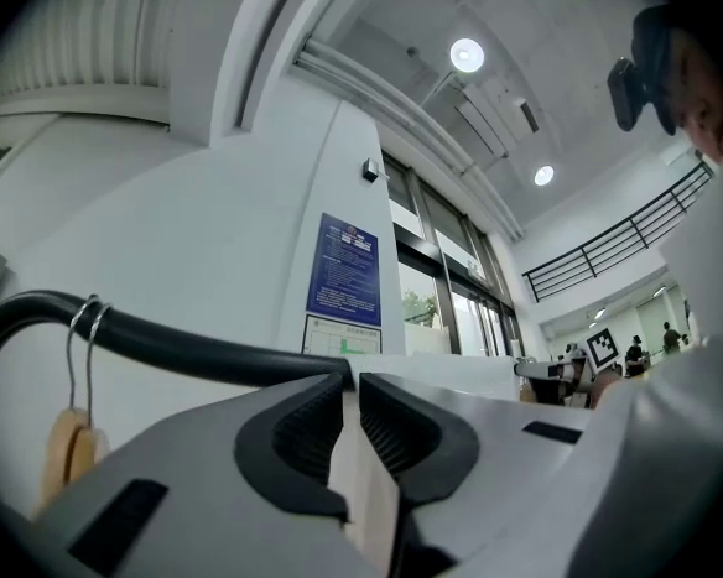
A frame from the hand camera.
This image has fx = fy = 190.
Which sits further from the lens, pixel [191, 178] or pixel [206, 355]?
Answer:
Pixel [191, 178]
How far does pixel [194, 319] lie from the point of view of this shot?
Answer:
38.5 cm
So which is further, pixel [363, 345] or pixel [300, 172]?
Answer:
Pixel [300, 172]
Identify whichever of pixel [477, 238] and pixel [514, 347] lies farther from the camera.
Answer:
Pixel [477, 238]
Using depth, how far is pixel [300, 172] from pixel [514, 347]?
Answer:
396.9 cm
